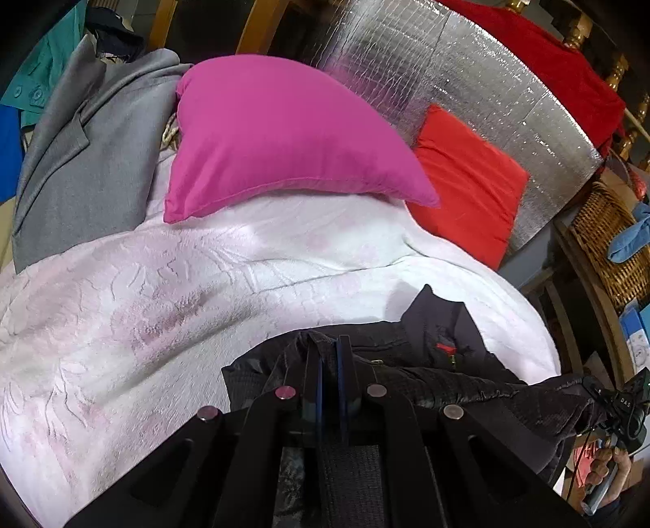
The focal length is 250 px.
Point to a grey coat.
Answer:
[89,154]

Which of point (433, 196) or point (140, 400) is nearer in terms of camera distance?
point (140, 400)

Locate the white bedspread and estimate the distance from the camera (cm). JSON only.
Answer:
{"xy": [163, 309], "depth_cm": 21.3}

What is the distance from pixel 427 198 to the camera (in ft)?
1.116

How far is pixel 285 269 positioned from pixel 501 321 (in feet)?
1.478

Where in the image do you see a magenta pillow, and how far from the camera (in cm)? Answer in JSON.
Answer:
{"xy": [280, 134], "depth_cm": 20.5}

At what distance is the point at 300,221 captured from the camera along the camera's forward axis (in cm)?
33.5

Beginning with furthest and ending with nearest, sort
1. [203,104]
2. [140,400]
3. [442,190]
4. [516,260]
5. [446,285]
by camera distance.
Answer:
[516,260]
[442,190]
[446,285]
[203,104]
[140,400]

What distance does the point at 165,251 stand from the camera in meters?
0.259

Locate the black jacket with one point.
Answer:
(459, 378)

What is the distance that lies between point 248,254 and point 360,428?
278 millimetres

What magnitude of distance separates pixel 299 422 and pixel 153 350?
0.192 m

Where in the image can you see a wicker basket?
(606, 238)

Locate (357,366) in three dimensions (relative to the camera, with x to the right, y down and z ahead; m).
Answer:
(0.013, 0.036, 0.097)

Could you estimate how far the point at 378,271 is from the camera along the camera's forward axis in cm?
37.5

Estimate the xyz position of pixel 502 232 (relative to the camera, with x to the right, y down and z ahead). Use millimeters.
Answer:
(508, -129, 578)

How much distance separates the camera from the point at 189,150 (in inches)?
7.37

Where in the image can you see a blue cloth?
[630,236]

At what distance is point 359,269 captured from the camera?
0.370 meters

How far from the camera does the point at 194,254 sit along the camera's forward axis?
0.274 metres

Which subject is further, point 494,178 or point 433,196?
point 494,178

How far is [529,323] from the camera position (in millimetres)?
486

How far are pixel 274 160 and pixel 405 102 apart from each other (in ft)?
1.902
